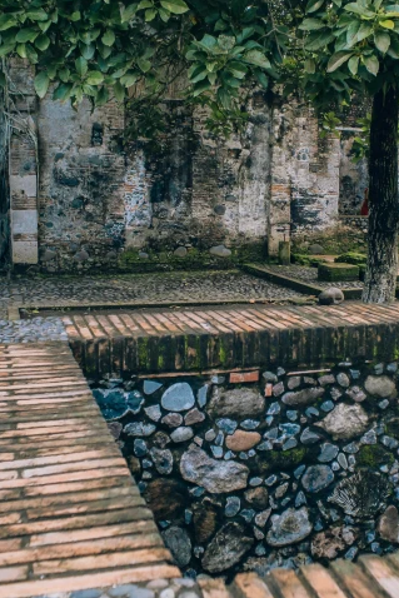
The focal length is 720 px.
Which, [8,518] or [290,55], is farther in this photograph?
[290,55]

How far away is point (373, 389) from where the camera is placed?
4.64m

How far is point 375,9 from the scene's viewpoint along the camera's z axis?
481cm

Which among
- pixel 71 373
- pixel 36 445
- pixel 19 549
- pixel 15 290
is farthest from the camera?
pixel 15 290

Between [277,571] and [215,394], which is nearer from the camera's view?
[277,571]

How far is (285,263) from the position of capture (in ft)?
41.7

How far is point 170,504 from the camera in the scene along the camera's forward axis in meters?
4.37

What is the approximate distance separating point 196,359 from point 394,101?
3956mm

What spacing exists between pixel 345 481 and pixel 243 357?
107 centimetres

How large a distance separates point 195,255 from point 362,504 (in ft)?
26.3

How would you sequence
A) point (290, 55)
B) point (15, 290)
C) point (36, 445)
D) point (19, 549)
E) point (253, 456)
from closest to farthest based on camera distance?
point (19, 549)
point (36, 445)
point (253, 456)
point (290, 55)
point (15, 290)

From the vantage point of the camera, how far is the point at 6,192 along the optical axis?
1154 cm

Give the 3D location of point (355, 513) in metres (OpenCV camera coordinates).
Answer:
(1.00, 1.36, 4.67)

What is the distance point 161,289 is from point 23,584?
27.7 feet

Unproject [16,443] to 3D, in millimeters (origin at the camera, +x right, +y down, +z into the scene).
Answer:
(-709, 557, 2919)

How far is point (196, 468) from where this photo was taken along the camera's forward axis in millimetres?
4385

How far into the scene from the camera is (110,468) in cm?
271

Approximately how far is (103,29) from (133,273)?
6.84m

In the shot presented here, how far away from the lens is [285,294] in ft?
32.4

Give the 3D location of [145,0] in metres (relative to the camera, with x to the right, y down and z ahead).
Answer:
(-0.38, -2.09, 4.88)

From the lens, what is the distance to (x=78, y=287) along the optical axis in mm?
10435

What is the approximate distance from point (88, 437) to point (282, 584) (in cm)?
111

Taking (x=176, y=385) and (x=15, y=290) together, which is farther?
(x=15, y=290)
